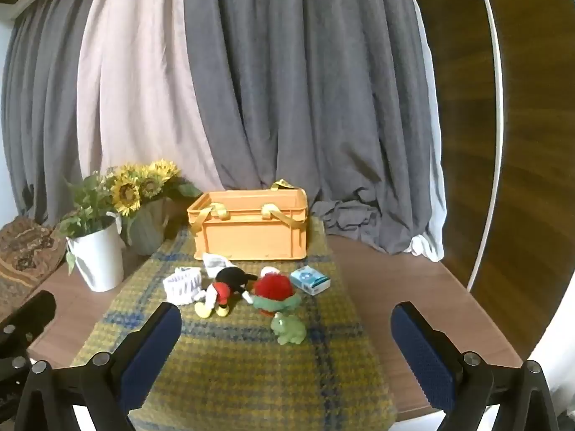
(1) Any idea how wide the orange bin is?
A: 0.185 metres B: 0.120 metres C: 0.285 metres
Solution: C
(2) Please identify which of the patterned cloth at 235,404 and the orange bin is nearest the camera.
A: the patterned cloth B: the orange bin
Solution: A
